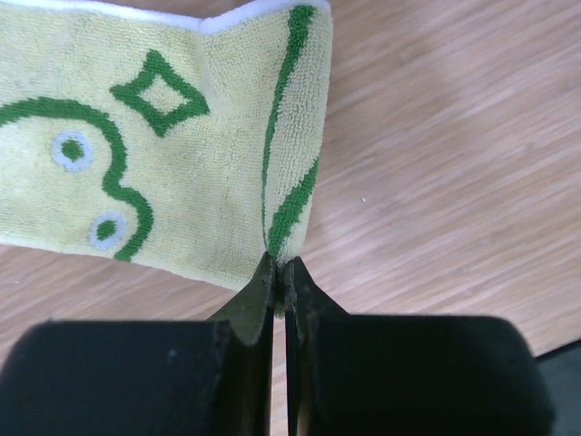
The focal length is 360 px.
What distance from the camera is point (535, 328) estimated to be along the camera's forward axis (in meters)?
0.224

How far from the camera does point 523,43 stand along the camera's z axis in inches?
7.07

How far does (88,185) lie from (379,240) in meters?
0.162

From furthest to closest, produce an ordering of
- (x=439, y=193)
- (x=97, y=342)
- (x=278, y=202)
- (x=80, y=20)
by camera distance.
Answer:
(x=439, y=193)
(x=80, y=20)
(x=278, y=202)
(x=97, y=342)

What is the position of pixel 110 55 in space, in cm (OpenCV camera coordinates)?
(-8.7, -7.8, 16.9)

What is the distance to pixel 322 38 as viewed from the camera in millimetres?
145

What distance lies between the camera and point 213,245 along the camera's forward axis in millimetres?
195

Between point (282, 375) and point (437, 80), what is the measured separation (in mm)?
196

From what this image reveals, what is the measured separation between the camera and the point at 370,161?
0.636 feet

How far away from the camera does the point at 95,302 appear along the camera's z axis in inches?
8.37

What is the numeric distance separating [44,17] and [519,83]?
236 millimetres

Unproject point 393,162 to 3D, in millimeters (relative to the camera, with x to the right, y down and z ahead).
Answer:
(56, -32, 194)

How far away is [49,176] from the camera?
18.3 cm

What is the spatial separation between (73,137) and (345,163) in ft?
0.461

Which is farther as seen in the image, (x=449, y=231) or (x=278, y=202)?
(x=449, y=231)

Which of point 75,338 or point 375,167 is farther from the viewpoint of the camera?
point 375,167

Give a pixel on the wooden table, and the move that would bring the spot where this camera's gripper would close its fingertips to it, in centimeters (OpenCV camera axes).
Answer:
[454, 137], offset (9.1, -6.3, 4.2)

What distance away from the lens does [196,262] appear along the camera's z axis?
198 millimetres
